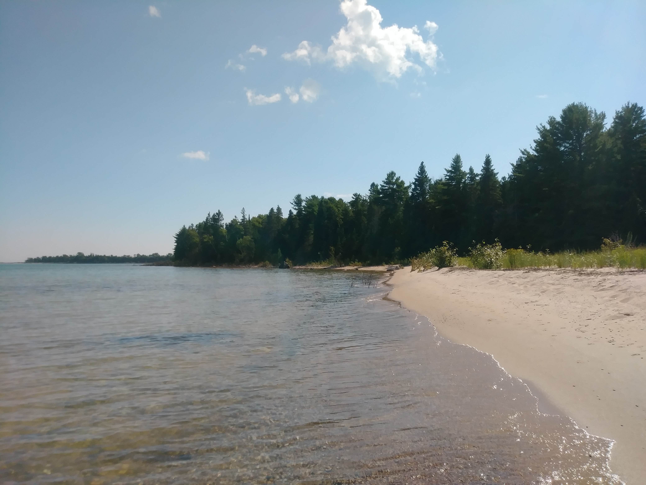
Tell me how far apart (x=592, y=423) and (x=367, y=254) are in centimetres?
6266

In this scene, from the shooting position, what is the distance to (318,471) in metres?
3.60

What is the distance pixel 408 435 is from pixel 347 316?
28.3 feet

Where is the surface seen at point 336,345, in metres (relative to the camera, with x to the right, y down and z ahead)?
(0.31, 2.34, 8.64)

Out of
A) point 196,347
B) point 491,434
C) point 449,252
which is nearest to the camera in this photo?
point 491,434

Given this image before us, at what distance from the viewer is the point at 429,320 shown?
10922 millimetres

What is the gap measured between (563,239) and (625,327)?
3304 centimetres

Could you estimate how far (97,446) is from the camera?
4332 mm

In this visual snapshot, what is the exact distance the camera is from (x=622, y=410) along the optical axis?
4152mm

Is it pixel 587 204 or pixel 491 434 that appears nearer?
pixel 491 434

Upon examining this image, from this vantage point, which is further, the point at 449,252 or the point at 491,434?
the point at 449,252

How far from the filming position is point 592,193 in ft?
107

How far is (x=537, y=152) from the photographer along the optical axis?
38.2 meters

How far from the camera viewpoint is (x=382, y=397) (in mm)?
5324

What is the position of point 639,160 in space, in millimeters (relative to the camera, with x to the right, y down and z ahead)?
(26923, -6963, 32500)

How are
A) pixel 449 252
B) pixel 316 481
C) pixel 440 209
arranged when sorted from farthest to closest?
pixel 440 209 → pixel 449 252 → pixel 316 481

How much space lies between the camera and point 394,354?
7523 mm

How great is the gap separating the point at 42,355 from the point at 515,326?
10.3 metres

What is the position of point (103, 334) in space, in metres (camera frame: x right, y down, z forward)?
(-6.16, 2.58, 10.72)

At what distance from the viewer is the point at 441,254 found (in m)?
27.8

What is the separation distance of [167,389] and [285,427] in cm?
253

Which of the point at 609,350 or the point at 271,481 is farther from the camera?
the point at 609,350

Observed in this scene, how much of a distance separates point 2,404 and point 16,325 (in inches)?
337
